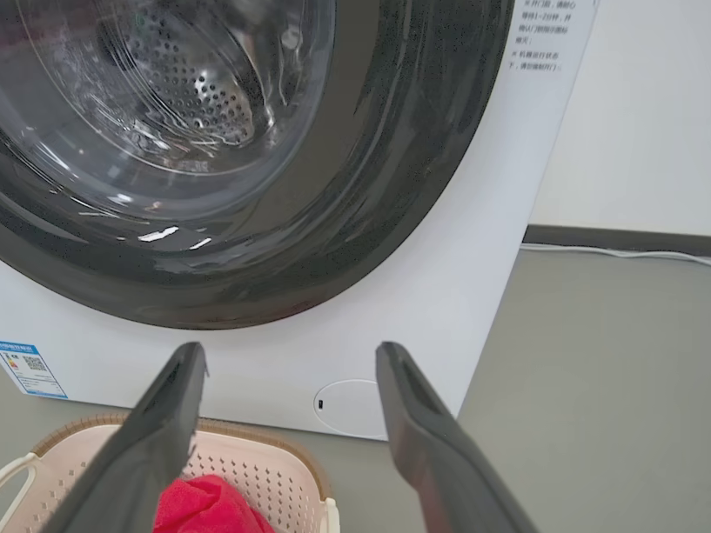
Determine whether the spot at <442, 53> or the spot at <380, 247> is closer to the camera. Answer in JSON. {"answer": "spot at <442, 53>"}
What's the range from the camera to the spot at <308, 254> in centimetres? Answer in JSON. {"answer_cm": 37.6}
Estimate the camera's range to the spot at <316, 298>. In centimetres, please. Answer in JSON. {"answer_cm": 39.9}
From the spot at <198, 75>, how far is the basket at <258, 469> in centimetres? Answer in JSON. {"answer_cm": 37.2}
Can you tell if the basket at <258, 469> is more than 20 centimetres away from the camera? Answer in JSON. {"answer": true}
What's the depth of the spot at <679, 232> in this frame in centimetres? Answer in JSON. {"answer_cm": 111.1}
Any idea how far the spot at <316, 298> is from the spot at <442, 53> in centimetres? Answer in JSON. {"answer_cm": 21.2}
